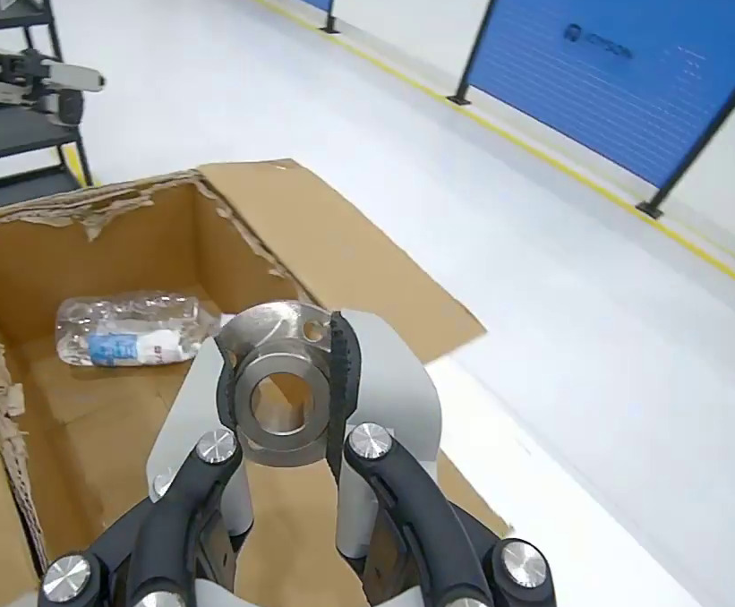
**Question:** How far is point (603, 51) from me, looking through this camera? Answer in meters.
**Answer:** It's 2.48 metres away.

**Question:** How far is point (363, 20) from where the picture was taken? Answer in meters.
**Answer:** Roughly 3.48 metres from the viewpoint.

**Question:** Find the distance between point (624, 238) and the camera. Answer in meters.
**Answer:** Close to 2.27 metres.

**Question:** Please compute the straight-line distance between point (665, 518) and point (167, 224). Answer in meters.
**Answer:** Close to 1.48 metres.

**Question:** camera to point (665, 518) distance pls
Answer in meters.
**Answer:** Estimated at 1.21 metres.

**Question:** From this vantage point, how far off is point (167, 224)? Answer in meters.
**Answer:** The camera is 0.43 metres from point (167, 224).

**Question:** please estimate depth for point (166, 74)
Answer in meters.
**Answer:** The camera is 2.45 metres from point (166, 74).

